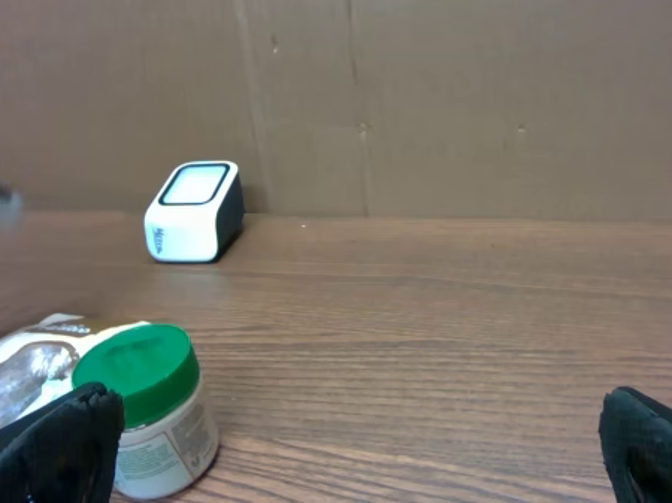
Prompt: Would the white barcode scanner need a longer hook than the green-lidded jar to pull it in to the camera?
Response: yes

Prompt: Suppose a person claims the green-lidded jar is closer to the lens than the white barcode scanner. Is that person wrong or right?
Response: right

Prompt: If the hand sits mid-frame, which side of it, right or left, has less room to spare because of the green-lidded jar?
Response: left

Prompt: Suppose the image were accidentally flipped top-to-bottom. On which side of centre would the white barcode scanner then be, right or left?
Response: left

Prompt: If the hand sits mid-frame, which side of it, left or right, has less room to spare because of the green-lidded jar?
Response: left

